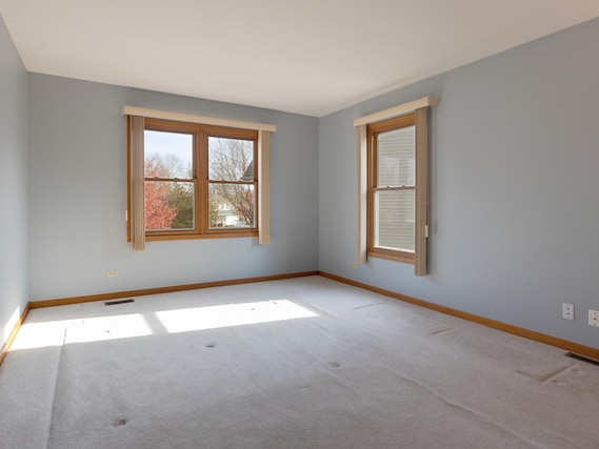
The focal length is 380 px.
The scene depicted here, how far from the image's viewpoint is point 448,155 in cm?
405

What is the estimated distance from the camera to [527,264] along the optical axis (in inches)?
133

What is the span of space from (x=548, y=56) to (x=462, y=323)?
249 centimetres

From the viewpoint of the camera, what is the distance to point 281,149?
5.77 meters

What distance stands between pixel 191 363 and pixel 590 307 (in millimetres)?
3094

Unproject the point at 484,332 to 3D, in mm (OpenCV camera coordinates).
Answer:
(1689, 991, 3500)

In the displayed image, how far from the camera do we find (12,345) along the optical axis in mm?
3019

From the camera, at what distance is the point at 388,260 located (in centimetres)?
482

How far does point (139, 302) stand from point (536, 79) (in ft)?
15.1

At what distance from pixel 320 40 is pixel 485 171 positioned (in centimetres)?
200

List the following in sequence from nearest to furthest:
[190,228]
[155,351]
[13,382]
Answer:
[13,382]
[155,351]
[190,228]

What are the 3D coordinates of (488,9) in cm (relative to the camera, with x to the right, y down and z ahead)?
(139, -157, 281)

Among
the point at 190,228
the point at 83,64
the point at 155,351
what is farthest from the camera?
the point at 190,228

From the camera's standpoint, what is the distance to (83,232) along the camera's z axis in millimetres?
4353

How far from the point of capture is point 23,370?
8.43ft

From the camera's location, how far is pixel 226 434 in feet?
6.22

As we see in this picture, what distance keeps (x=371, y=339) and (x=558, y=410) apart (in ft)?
4.55

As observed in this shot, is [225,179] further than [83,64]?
Yes

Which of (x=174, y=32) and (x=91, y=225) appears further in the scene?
(x=91, y=225)

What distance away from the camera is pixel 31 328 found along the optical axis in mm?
3436

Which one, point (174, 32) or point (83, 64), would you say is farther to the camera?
point (83, 64)

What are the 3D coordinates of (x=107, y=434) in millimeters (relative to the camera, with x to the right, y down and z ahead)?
(-971, 1066, 1871)

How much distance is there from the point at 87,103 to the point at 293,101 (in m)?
2.57
